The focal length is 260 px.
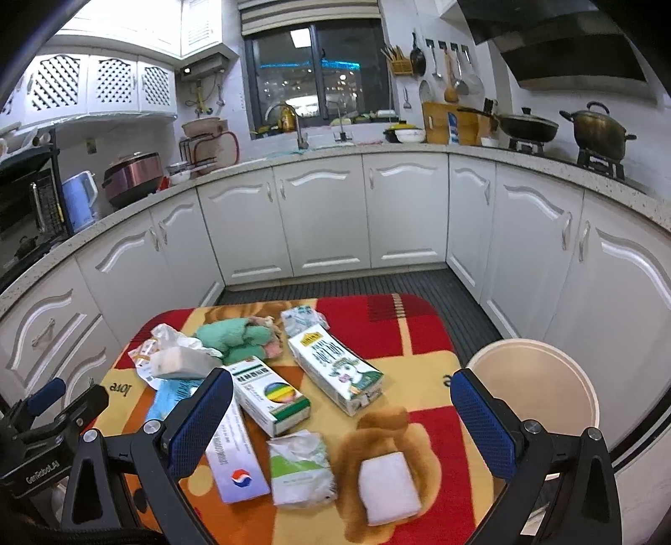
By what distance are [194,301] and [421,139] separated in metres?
1.490

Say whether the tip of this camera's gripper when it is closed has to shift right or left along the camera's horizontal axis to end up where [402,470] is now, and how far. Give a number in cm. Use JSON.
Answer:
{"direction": "right", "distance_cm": 5.1}

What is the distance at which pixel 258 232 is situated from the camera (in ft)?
4.491

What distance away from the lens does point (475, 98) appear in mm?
1103

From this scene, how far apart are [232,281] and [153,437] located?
1593 mm

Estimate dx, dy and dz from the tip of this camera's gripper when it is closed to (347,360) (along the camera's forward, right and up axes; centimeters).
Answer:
(14.2, 1.0, -3.1)

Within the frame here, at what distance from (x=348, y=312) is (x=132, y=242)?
0.871 metres

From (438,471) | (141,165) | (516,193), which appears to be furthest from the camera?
(141,165)

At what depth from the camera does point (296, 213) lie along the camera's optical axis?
1319mm

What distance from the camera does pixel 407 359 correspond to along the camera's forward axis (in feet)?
1.014

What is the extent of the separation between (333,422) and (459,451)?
0.134 meters

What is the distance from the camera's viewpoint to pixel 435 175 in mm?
1201

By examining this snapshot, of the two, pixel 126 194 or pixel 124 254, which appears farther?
pixel 126 194

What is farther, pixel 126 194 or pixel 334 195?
pixel 334 195

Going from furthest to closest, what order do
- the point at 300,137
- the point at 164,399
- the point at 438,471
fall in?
the point at 300,137, the point at 164,399, the point at 438,471

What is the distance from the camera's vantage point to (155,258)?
2.850 ft

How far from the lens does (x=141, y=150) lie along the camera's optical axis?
43.66 inches

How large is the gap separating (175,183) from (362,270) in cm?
131.5

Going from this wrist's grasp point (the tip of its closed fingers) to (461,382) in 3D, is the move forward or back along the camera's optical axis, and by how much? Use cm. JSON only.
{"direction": "back", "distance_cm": 3.4}

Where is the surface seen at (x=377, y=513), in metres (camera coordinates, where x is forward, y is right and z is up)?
(0.142, 0.030, -0.162)

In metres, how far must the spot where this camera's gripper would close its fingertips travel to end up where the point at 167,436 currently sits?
0.089

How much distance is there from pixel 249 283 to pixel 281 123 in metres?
1.145

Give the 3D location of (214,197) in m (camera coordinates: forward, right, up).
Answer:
(1.234, -0.681, 0.553)

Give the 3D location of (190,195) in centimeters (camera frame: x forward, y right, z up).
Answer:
(114.1, -78.3, 54.3)

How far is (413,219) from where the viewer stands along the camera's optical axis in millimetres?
1341

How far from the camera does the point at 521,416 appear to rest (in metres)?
0.421
